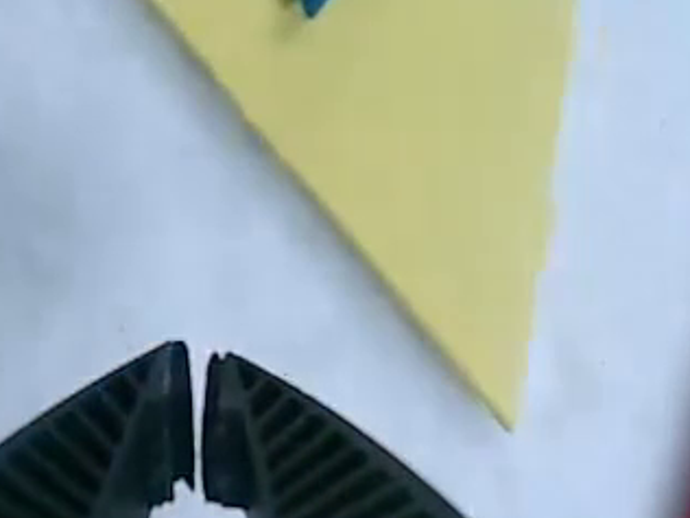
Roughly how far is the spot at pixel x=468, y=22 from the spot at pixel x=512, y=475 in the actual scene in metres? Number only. 0.077
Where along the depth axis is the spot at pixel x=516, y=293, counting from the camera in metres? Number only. 0.159
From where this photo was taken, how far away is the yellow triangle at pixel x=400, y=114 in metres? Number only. 0.153
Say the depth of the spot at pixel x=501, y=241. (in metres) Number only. 0.158
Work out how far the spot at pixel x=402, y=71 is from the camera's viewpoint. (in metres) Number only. 0.152
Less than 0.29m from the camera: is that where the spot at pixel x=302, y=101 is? yes
